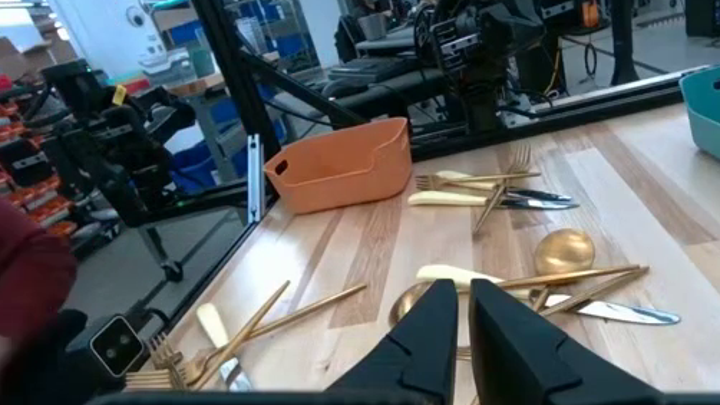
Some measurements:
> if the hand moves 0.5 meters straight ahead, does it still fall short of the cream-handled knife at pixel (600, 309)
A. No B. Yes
A
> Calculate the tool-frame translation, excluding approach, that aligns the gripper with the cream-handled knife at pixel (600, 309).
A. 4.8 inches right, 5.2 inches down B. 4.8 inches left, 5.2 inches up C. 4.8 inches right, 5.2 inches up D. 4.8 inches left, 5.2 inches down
A
